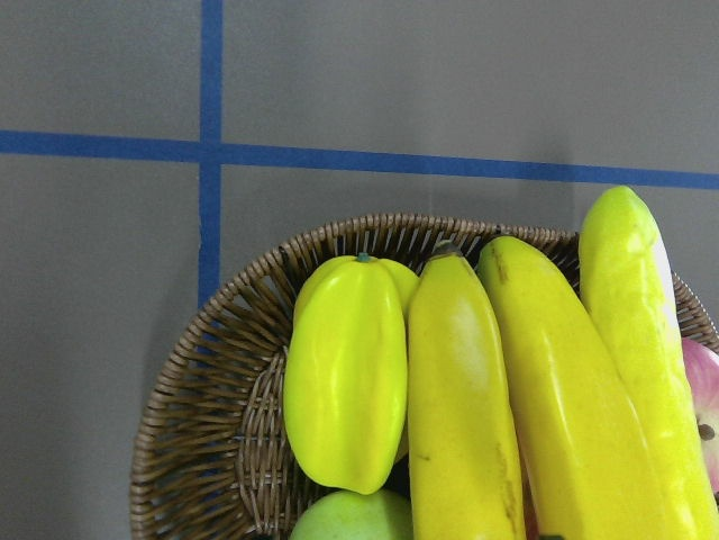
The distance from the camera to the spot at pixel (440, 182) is 28.6 cm.
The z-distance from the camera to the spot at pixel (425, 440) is 18.7 cm.
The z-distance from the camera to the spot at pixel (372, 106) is 27.4 cm.
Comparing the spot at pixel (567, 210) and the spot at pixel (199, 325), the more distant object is the spot at pixel (567, 210).
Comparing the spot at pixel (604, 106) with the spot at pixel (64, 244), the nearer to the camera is the spot at pixel (64, 244).
